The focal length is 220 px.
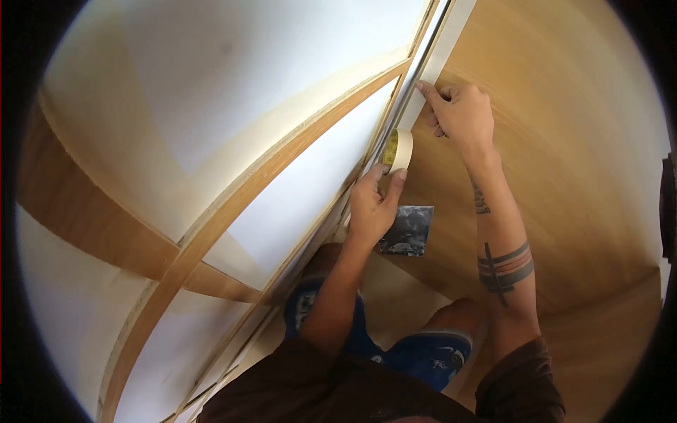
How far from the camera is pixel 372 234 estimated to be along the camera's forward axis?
0.342 m

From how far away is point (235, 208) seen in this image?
0.341ft

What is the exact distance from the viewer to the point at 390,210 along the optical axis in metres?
0.342

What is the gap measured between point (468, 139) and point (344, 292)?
12.26 inches

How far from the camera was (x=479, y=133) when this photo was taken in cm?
22.3

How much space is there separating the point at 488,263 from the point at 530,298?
90 millimetres

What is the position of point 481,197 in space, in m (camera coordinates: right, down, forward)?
(0.173, -0.014, 0.242)

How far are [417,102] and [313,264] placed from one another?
0.464m

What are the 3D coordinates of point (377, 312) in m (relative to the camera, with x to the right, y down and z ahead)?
(0.114, 0.397, 0.755)

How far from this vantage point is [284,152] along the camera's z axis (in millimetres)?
118

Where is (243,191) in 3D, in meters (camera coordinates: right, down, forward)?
(-0.054, -0.009, 0.103)

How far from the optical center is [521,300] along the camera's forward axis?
0.661ft

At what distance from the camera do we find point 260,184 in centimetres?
11.4

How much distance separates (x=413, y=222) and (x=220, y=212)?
320 millimetres

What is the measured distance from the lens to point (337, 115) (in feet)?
0.491

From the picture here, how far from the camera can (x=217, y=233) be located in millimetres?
99
